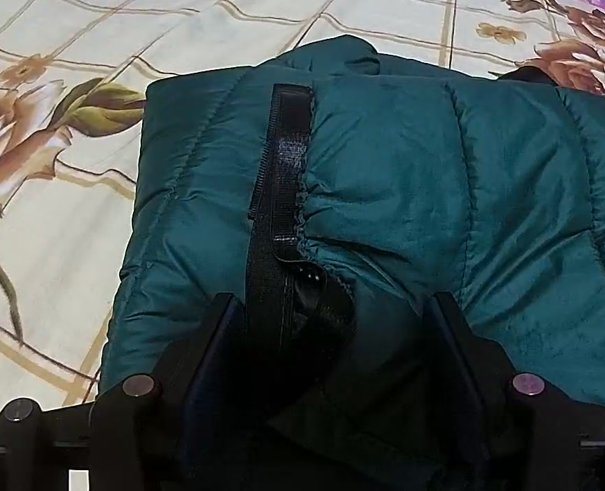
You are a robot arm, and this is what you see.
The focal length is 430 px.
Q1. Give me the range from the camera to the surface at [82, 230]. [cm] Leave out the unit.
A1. 18.8

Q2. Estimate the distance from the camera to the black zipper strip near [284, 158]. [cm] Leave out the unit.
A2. 12.2

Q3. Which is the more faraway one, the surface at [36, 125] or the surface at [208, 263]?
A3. surface at [36, 125]

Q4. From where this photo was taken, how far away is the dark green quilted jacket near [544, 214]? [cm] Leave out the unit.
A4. 11.8

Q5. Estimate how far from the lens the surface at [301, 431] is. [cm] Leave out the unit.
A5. 10.0

